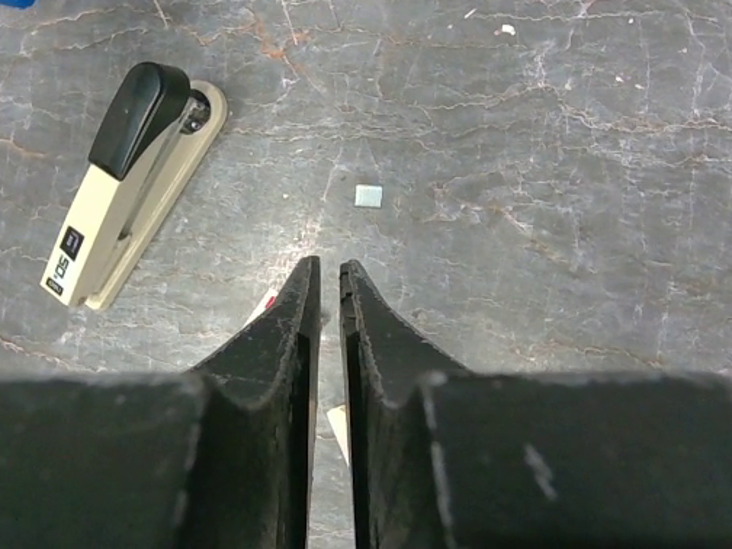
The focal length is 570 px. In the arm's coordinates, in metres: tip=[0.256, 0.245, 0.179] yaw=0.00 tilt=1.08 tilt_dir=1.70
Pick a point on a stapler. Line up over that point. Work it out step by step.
Stapler: pixel (161, 122)
Spot straight below the gripper: (402, 290)
Offset right in the image: about -0.119 m
Offset up in the image: about 0.089 m
Image right, in the arm's axes = (cos(yaw), sin(yaw)) = (cos(0.00), sin(0.00)) = (1.000, 0.000)
Image up, in the arm's axes = (-sin(yaw), cos(yaw)) = (0.000, 1.000)
Move = offset right * image right + offset up * image up = -0.119 * (1.000, 0.000) + 0.089 * (0.000, 1.000) = (-0.119, 0.089) m
Goal = tip + move = (0.256, 0.245) + (-0.119, 0.089) = (0.137, 0.334) m
Length of the move = sqrt((-0.119)^2 + 0.089^2) = 0.149 m
Lined up to begin with (within 0.02 m)? 0.149 >= 0.02, so no
